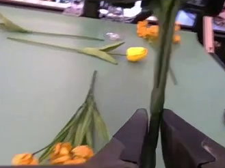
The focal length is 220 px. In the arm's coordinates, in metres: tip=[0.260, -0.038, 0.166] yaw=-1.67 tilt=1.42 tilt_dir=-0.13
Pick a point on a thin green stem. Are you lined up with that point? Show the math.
Thin green stem: pixel (159, 80)
Where the gripper would land if it went straight down: (154, 120)
Error right in the picture ≈ -0.001 m
Error up in the picture ≈ 0.005 m
Picture right, in the arm's axes = (cos(yaw), sin(yaw)) = (cos(-1.67), sin(-1.67)) = (-0.099, -0.995)
Picture up, in the arm's axes = (-sin(yaw), cos(yaw)) = (0.995, -0.099)
Move = error right × picture right + error up × picture up = -0.001 × (-0.099, -0.995) + 0.005 × (0.995, -0.099) = (0.005, 0.001) m
Goal = tip + move = (0.260, -0.038) + (0.005, 0.001) = (0.265, -0.037) m
Length of the move = √(0.005² + 0.001²) = 0.005 m
Lined up (within 0.02 m)? 0.005 < 0.02, so yes
